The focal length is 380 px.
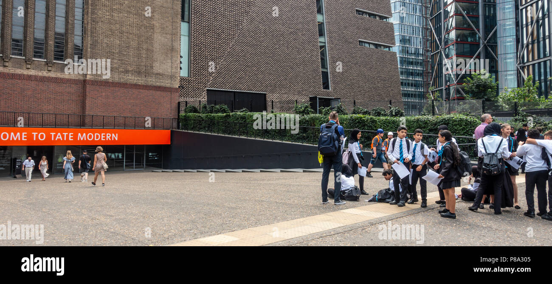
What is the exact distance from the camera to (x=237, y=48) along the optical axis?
114 ft

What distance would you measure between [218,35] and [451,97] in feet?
190

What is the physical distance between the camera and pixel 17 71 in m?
25.5

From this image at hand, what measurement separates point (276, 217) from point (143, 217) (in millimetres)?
2676

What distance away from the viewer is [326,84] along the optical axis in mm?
41531

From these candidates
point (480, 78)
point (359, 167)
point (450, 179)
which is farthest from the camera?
point (480, 78)

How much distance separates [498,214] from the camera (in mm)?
7523

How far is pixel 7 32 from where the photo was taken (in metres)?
25.2

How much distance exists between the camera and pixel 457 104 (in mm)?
23109

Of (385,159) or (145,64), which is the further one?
(145,64)

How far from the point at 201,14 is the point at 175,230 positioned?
29739 mm

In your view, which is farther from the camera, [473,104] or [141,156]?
[141,156]

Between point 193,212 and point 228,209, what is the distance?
781mm

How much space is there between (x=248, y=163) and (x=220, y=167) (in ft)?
10.2

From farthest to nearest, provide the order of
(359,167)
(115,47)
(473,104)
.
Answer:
(115,47)
(473,104)
(359,167)

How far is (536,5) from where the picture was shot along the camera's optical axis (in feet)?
186

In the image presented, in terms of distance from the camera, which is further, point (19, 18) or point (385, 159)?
point (19, 18)

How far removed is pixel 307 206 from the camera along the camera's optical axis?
28.0 ft

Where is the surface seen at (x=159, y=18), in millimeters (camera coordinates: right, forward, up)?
(-9686, 31406, 10233)

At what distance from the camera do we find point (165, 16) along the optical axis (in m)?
31.7

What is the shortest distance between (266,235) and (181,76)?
93.7 feet

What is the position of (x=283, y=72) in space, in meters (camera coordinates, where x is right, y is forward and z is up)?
(0.78, 37.66, 6.94)
